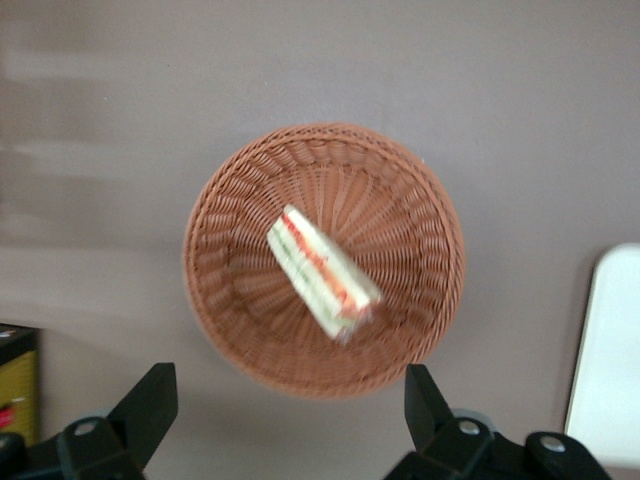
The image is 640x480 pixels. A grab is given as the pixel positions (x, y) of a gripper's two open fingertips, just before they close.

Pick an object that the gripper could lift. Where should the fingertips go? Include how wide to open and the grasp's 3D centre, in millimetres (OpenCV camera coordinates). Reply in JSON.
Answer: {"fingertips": [[296, 315], [360, 254]], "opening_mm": 84, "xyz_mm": [5, 38, 362]}

